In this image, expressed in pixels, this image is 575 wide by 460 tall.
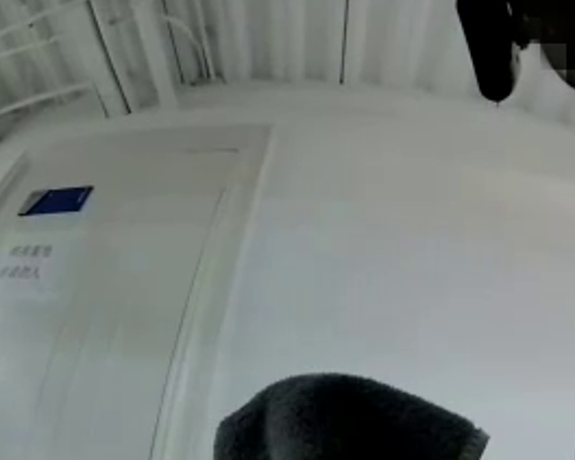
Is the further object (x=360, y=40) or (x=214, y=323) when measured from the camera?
(x=360, y=40)

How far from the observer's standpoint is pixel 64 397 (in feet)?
2.043

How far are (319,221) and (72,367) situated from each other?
2.379 ft

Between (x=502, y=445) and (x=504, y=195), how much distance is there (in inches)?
32.28

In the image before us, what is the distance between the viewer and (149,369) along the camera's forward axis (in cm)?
65.4

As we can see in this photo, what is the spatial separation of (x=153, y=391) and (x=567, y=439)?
921 millimetres

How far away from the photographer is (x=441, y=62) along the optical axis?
55.89 inches

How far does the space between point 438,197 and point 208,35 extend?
1.224m

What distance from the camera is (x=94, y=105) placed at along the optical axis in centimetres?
163.0

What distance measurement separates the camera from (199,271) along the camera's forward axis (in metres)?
0.827

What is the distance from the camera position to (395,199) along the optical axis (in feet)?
3.190

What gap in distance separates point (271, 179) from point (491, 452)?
940 mm

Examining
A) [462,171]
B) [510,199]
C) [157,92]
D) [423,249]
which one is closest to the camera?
[423,249]

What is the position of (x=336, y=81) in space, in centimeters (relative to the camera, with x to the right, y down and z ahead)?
(21.4, -70.6, 157.2)

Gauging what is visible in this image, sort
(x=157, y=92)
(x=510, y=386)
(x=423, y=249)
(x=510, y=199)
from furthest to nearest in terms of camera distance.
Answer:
1. (x=157, y=92)
2. (x=510, y=199)
3. (x=423, y=249)
4. (x=510, y=386)

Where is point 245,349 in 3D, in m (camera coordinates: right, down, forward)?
(-0.095, 0.250, 0.667)

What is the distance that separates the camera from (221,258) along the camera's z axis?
85.1 cm

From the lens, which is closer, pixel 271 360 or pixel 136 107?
pixel 271 360

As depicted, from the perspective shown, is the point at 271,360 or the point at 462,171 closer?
the point at 271,360

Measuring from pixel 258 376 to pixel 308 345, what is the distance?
0.125 m

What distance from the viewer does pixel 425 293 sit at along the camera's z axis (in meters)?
0.738

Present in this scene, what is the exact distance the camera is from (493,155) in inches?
45.36

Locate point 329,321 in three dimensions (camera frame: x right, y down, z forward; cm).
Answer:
(9.2, 19.9, 70.1)
